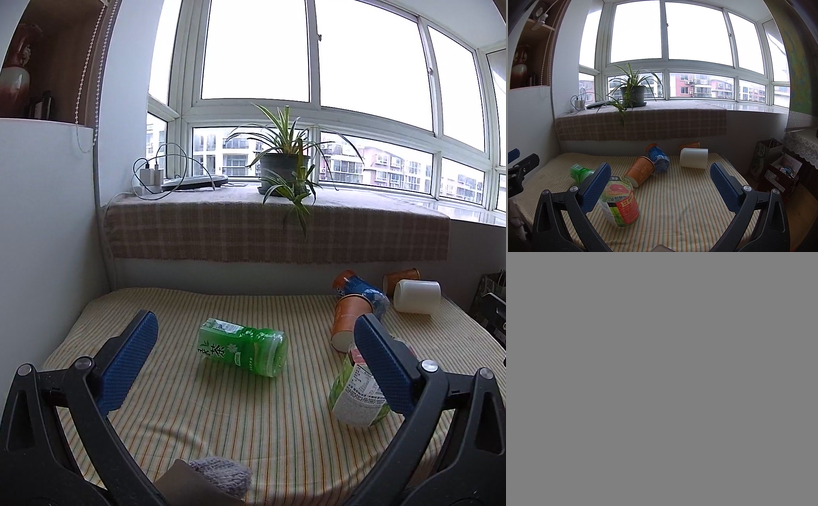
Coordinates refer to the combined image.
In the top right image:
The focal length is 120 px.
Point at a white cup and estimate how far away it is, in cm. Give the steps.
Location: (694, 158)
Opposite edges: (679, 156), (707, 159)
Apparent size = sqrt((707 - 679)^2 + (159 - 156)^2) = 28 px
Physical size: about 9.6 cm
Distance = focal length * physical size / apparent size = 120 * 9.6 / 28 = 41.1 cm
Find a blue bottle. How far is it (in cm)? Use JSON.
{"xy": [658, 157], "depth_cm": 38.0}
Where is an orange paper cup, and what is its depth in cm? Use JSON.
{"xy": [641, 171], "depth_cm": 32.2}
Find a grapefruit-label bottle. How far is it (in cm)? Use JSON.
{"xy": [619, 201], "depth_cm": 16.7}
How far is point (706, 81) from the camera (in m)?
1.214
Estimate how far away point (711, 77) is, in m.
1.197
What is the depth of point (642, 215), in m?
0.227
